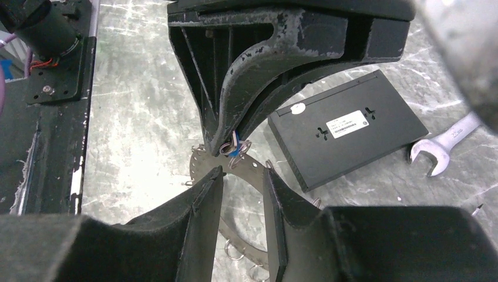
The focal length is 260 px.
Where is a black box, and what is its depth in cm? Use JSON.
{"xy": [346, 126], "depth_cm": 29.6}
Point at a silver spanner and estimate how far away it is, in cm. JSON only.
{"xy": [443, 147], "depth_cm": 29.9}
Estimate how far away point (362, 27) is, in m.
0.07
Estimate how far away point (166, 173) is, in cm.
30.6
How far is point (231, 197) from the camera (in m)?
0.29
